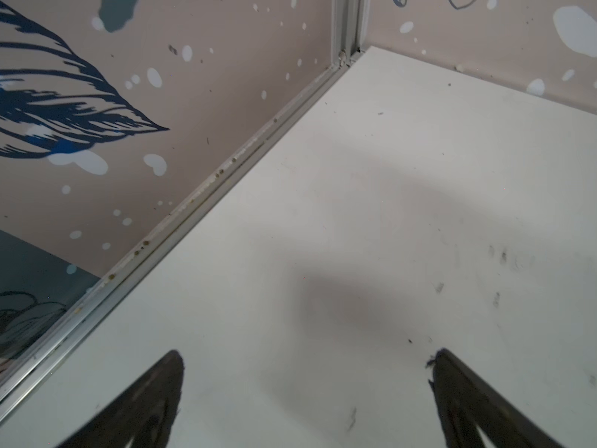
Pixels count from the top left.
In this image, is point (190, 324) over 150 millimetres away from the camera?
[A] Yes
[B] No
[A] Yes
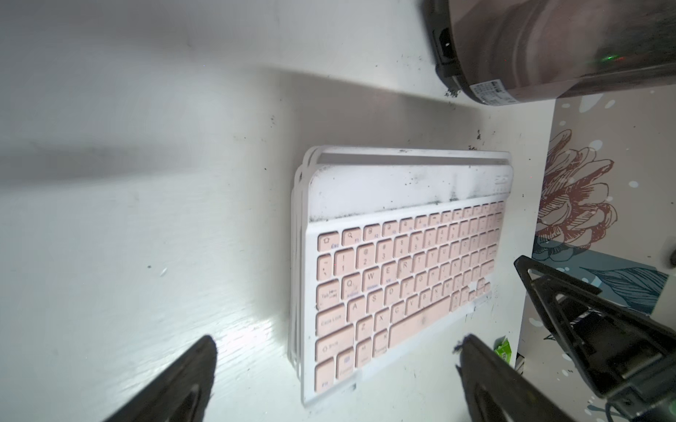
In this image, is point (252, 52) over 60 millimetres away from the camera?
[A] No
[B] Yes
[B] Yes
